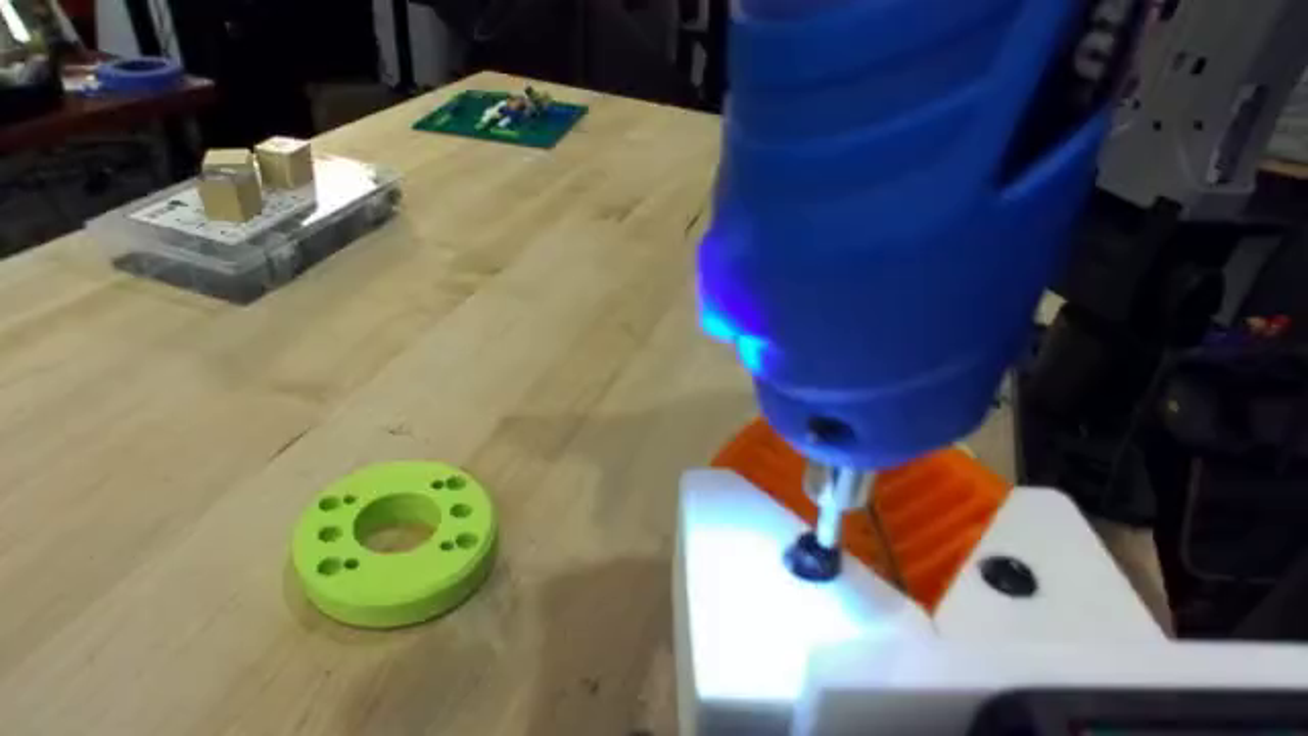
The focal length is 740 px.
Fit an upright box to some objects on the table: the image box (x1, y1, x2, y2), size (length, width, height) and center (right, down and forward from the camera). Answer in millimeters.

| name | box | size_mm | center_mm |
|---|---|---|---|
| lime green ring | [292, 462, 499, 628] | [85, 82, 21] | [-117, 81, 339] |

